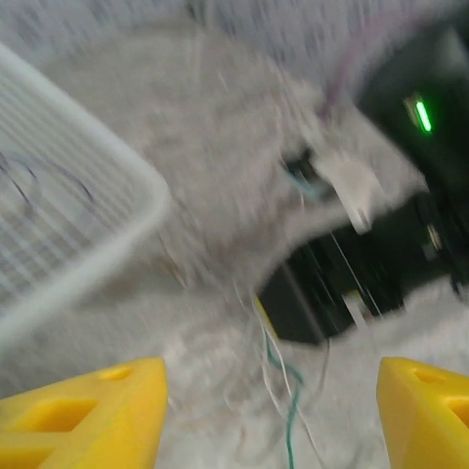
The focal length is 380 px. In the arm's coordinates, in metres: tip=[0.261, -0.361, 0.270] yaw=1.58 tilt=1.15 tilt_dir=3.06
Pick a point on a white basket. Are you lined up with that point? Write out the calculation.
White basket: pixel (34, 243)
Going straight down, the gripper lands: below the image
Offset right in the image ≈ -0.182 m
Offset up in the image ≈ 0.186 m
Image right, in the arm's axes = (cos(yaw), sin(yaw)) = (cos(1.58), sin(1.58)) = (-0.009, 1.000)
Image up, in the arm's axes = (-sin(yaw), cos(yaw)) = (-1.000, -0.009)
Move = offset right × image right + offset up × image up = -0.182 × (-0.009, 1.000) + 0.186 × (-1.000, -0.009) = (-0.184, -0.184) m
New position = tip + move = (0.261, -0.361) + (-0.184, -0.184) = (0.077, -0.545) m
Length of the move = √((-0.184)² + (-0.184)²) = 0.260 m
Lined up (within 0.02 m)? 0.260 ≥ 0.02, so no
